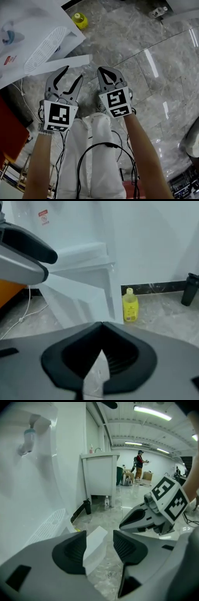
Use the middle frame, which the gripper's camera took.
**Question:** At what distance from the camera does the yellow bottle at (130, 305) appear? In inches, please. No need to be exact.
**Answer:** Looks like 18 in.

**Question:** Checking: how far is the point at (41, 259) from my camera right now? In inches, please. No need to be exact.
**Answer:** The camera is 5 in from the point at (41, 259).

**Question:** Camera-to-point at (33, 217) range? In inches, please. No need to be exact.
**Answer:** Approximately 7 in.

**Question:** What's the straight distance from the point at (133, 288) over to the yellow bottle at (130, 305)? In inches, please. No need to be exact.
**Answer:** It's about 10 in.

**Question:** distance from camera to the point at (133, 288)? In inches, please. No need to be exact.
**Answer:** The point at (133, 288) sits about 26 in away.

**Question:** Checking: how far is the point at (121, 224) from my camera right now? In inches, please. No need to be exact.
**Answer:** Roughly 16 in.

**Question:** How far away does the point at (178, 329) sit from the point where this was shot? In inches, please. No need to be exact.
**Answer:** Estimated at 17 in.

**Question:** The point at (143, 215) vs the point at (52, 269), which is nearer the lens?
**Answer:** The nearer one is the point at (52, 269).

